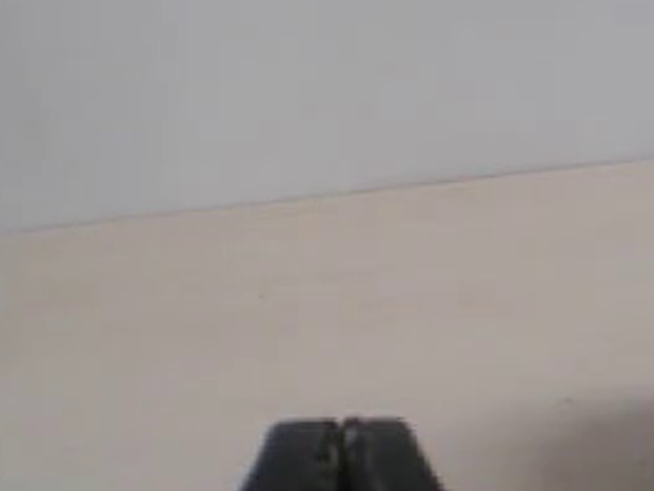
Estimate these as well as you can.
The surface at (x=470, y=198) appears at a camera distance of 0.69 metres.
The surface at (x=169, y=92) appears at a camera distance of 0.67 metres.
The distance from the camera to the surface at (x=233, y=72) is 0.67 metres.
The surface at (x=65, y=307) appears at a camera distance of 0.63 metres.
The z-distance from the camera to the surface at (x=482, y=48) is 0.67 metres.
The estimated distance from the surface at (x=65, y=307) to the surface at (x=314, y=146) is 0.17 metres.
